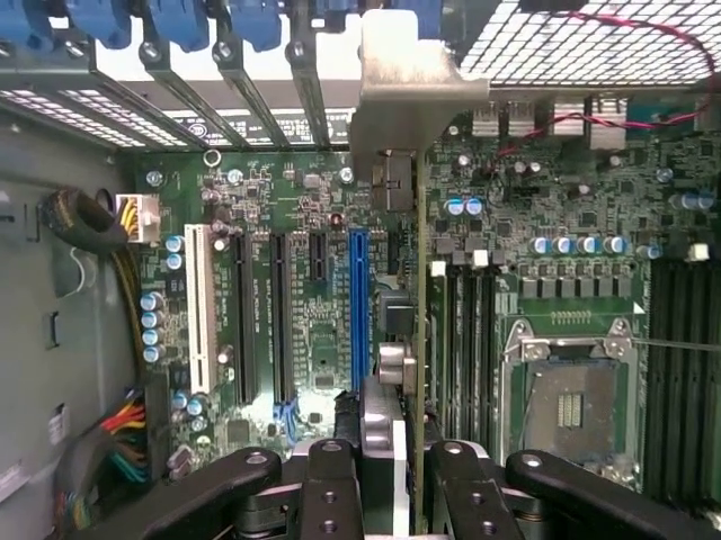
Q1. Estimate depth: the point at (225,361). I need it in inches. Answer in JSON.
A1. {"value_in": 9.0}

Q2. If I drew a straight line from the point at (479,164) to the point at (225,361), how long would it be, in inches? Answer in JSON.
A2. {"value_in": 6.6}

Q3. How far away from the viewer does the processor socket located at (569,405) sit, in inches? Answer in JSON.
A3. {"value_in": 9.6}

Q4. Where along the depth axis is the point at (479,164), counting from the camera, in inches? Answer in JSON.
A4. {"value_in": 9.2}

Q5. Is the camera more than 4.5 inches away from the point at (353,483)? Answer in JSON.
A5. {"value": false}

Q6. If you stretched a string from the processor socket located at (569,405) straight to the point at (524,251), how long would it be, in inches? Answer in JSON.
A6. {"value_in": 3.5}

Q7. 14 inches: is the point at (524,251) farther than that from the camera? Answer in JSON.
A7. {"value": false}

